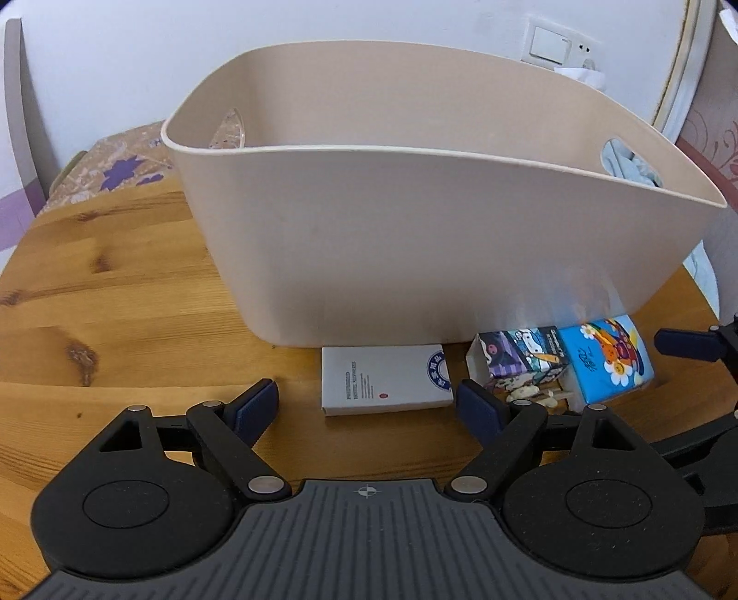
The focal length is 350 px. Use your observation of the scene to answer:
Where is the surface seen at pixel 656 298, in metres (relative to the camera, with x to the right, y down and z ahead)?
(0.250, -0.003, 0.220)

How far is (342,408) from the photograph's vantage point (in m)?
0.146

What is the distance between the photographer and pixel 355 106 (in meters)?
0.242

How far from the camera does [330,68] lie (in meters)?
0.214

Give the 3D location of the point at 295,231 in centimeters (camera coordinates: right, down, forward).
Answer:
(-2.2, -2.1, 10.1)

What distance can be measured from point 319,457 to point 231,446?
0.078 metres

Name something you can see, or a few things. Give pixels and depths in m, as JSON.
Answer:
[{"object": "table", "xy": [116, 286], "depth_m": 0.197}, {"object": "white box", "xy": [383, 381], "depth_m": 0.154}]

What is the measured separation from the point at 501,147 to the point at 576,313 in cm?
19.1

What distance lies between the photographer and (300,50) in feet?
0.654

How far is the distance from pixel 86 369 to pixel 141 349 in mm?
45

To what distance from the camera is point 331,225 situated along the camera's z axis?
9.9 cm

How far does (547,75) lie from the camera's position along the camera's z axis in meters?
0.222

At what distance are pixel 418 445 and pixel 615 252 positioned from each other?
124 millimetres

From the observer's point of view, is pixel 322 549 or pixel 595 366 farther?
pixel 595 366

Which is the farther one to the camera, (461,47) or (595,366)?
(461,47)

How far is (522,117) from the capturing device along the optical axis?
25.5 cm

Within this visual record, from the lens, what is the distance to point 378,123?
25.6 centimetres
